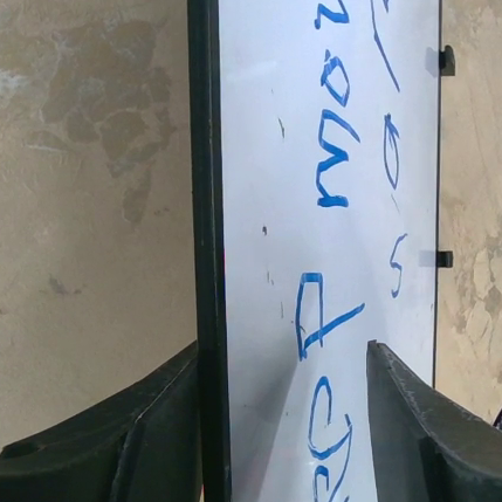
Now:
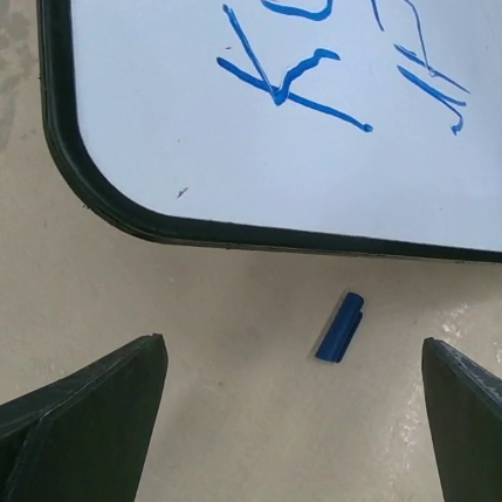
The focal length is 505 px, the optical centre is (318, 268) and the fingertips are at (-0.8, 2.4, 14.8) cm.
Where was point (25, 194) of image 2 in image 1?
[154, 274]
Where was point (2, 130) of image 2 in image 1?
[138, 203]
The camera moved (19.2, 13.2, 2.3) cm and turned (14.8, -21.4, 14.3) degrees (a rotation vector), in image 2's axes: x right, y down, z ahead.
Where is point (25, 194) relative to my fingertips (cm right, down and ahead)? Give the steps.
Same point in image 1: (154, 274)
Lens distortion: small
Without the rotation = (154, 274) rotated by (-14.8, 21.4, -14.3) degrees = (367, 422)
Shift in x = 367 − 25 = 342 px
Pixels from centre = 367 − 318 = 49 px
Depth = (focal length × move right − pixels from centre × move ahead) ÷ shift = (505 × 19.2 − 49 × 2.3) ÷ 342 = (9696 − 112.7) ÷ 342 = 9583.3 ÷ 342 = 28.0 cm
Right of the camera ≈ -16.4 cm
Down from the camera ≈ -4.2 cm
Offset = (right, down, depth) − fingertips = (-16.4, -4.2, 28.0) − (-0.8, 2.4, 14.8) = (-15.6, -6.6, 13.2) cm
If I closed now, would that point be between the fingertips? no
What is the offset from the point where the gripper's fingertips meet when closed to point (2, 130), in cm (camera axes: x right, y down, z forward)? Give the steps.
Same point in image 1: (138, 203)
Lens distortion: small
Without the rotation = (138, 203) rotated by (-14.8, 21.4, -14.3) degrees = (338, 356)
Shift in x = 338 − 2 = 336 px
Pixels from centre = 338 − 318 = 20 px
Depth = (focal length × move right − pixels from centre × move ahead) ÷ shift = (505 × 19.2 − 20 × 2.3) ÷ 336 = (9696 − 46) ÷ 336 = 9650 ÷ 336 = 28.7 cm
Right of the camera ≈ -18.2 cm
Down from the camera ≈ -8.0 cm
Offset = (right, down, depth) − fingertips = (-18.2, -8.0, 28.7) − (-0.8, 2.4, 14.8) = (-17.4, -10.4, 13.9) cm
If I closed now, would that point be between the fingertips? no
